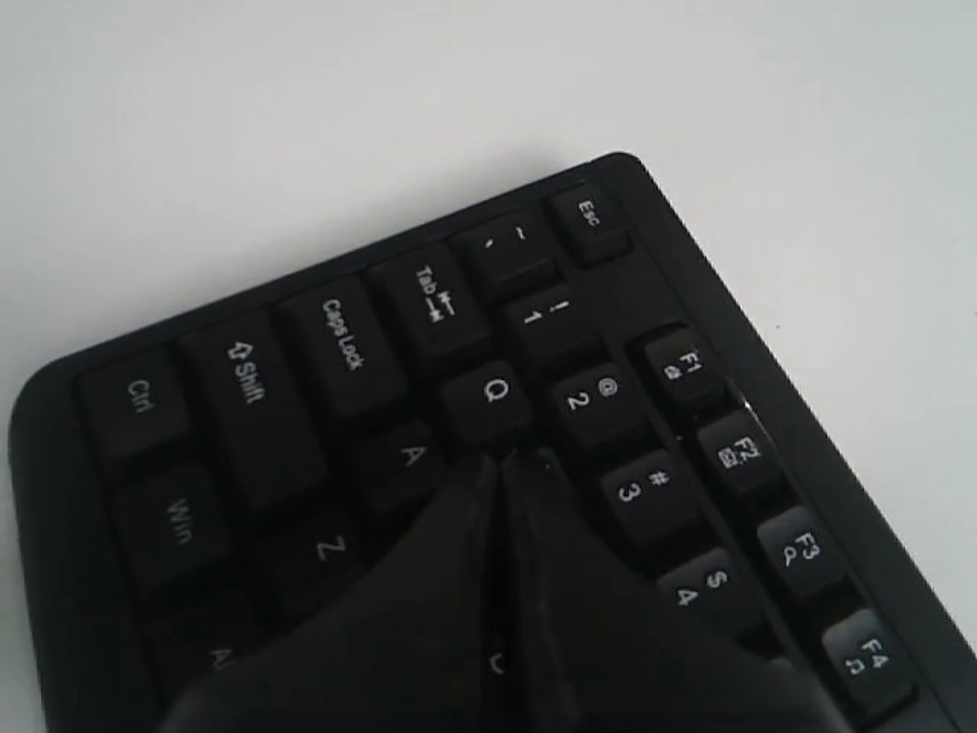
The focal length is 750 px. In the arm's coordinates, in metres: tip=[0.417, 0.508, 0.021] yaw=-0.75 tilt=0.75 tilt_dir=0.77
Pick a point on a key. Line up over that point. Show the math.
Key: pixel (414, 455)
Where the gripper would land: (485, 565)
Offset right in the image ~ -0.014 m
Offset up in the image ~ 0.017 m
Image right, in the arm's axes = (cos(yaw), sin(yaw)) = (cos(-0.75), sin(-0.75)) = (0.732, -0.682)
Image up, in the arm's axes = (-sin(yaw), cos(yaw)) = (0.682, 0.732)
Move = offset right * image right + offset up * image up = -0.014 * (0.732, -0.682) + 0.017 * (0.682, 0.732) = (0.001, 0.022) m
New position = tip + move = (0.417, 0.508) + (0.001, 0.022) = (0.418, 0.530) m
Distance to move = sqrt(0.001**2 + 0.022**2) = 0.022 m
Lined up before the move (within 0.02 m)? 0.022 >= 0.02, so no
